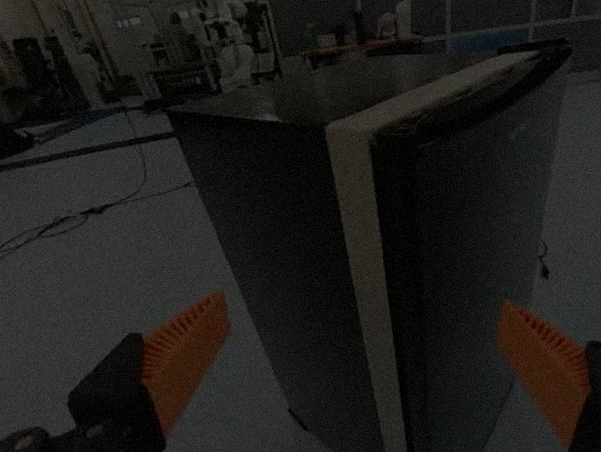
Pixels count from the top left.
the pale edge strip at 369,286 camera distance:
356 millimeters.
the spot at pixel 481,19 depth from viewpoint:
3136 millimeters.
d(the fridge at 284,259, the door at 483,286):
272 millimeters.
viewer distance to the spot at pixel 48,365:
1354 millimeters.
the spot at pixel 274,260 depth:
499 millimeters.
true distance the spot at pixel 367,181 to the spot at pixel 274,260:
249 millimeters.
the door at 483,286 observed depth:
423 millimeters.
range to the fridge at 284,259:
473 millimeters.
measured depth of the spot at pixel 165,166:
3347 millimeters.
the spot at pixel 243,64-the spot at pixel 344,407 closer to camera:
The spot at pixel 344,407.
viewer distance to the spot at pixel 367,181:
285 millimeters.
